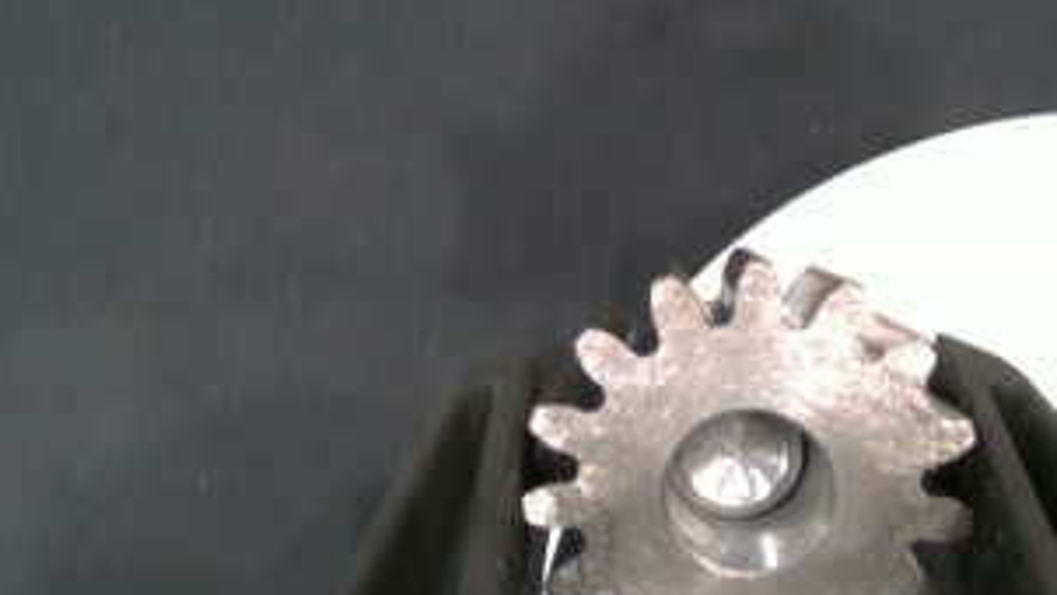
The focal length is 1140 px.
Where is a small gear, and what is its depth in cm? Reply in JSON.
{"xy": [743, 502], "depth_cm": 11.0}
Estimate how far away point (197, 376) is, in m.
0.165
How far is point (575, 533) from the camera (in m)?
0.114
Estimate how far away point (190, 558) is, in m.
0.171
